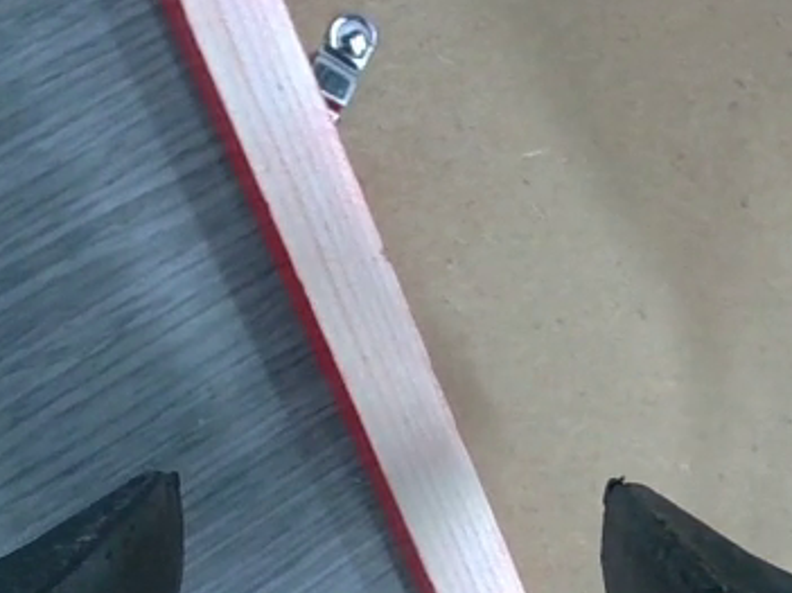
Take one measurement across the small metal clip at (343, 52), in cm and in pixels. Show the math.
True size ≈ 1.5 cm
Endpoints: (324, 95), (361, 16)
Apparent size = √((361 − 324)² + (95 − 16)²) = 87 px
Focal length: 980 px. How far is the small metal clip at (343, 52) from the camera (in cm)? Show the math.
Distance = focal length × true size ÷ apparent size = 980 × 1.5 ÷ 87 = 16.9 cm
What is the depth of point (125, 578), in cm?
11.8
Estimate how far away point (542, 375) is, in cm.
18.9
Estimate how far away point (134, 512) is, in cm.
12.5
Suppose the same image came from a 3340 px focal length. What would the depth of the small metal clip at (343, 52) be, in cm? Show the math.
Distance = focal length × true size ÷ apparent size = 3340 × 1.5 ÷ 87 = 57.6 cm
